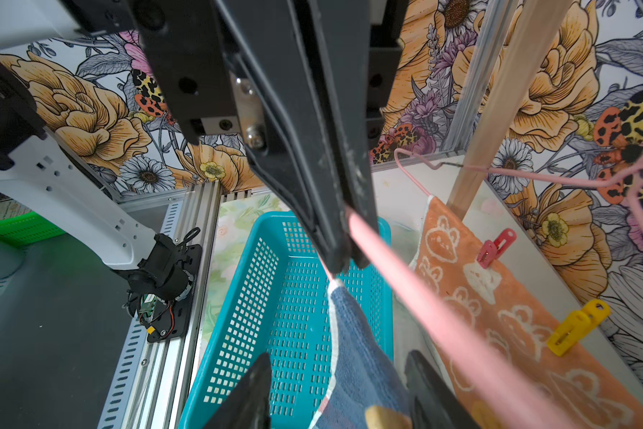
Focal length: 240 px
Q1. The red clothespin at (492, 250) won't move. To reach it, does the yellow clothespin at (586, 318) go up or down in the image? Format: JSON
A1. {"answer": "up"}

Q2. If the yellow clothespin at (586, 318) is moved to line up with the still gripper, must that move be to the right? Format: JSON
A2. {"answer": false}

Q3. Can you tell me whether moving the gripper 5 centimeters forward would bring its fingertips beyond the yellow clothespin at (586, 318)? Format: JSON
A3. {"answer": false}

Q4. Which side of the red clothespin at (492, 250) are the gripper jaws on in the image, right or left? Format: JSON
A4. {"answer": "left"}

